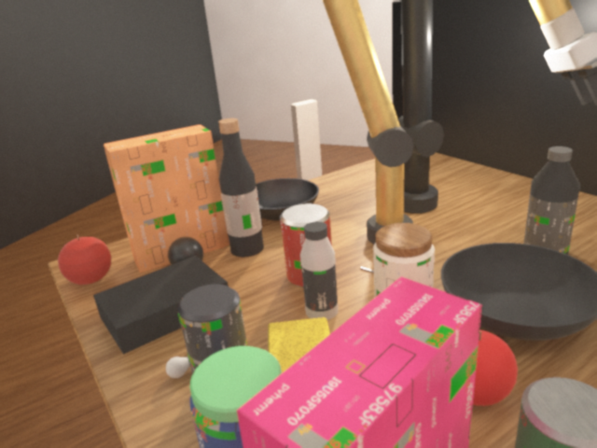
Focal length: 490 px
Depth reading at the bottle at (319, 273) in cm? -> ~63.8 cm
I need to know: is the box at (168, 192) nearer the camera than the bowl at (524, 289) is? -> No
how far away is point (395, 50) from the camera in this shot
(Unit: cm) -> ~179.8 cm
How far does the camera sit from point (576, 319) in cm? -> ~60.6 cm
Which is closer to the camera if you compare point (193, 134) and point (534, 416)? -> Point (534, 416)
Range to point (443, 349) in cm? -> ~29.4 cm
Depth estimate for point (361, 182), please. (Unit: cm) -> ~111.9 cm
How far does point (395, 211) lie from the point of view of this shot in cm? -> ~82.0 cm
